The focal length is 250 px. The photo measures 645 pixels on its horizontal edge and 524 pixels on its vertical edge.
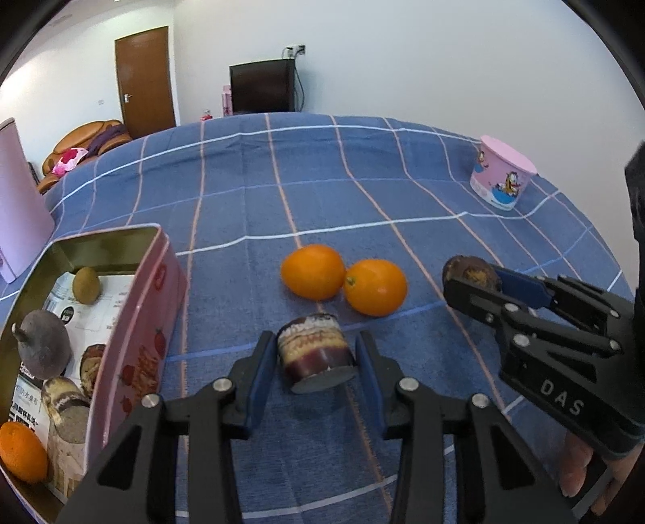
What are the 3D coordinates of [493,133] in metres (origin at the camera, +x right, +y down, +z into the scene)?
(0.721, -0.578, 0.679)

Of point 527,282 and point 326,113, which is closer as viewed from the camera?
point 527,282

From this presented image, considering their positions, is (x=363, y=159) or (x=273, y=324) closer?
(x=273, y=324)

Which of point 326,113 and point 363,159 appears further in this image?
point 326,113

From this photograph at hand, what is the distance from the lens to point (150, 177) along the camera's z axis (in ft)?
0.806

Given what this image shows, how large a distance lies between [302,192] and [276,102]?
57.97 inches

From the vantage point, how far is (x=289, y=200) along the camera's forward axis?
0.781 ft

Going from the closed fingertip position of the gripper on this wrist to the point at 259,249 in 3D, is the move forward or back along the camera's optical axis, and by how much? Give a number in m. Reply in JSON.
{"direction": "forward", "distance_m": 0.056}

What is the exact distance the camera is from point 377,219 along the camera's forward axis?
223 mm

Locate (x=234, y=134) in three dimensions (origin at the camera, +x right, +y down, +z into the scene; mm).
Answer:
(-102, -179, 264)

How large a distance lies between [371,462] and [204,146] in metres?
0.345

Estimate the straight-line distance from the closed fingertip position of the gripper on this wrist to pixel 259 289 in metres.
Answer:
0.054

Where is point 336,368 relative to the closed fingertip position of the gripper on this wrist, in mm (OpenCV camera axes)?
(9, 4, -33)

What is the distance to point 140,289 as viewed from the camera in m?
0.105

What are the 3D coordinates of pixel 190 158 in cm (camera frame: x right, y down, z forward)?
(-15.6, -14.6, 25.5)

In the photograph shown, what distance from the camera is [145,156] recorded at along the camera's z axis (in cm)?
24.2

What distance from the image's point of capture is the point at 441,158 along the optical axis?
1.045ft

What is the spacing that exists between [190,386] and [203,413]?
0.212ft

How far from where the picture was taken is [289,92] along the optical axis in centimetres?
116.7

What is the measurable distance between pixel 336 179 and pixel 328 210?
7.1cm

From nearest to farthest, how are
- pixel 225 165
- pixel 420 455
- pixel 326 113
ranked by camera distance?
pixel 420 455
pixel 225 165
pixel 326 113

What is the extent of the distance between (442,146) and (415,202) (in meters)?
0.167

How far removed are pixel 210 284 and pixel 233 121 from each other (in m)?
0.240

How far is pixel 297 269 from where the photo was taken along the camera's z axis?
0.144m

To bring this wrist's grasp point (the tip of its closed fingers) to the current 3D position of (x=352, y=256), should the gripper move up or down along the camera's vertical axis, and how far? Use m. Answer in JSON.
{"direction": "up", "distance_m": 0.049}

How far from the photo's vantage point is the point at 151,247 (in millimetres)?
117

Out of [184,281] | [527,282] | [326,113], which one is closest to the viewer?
[527,282]
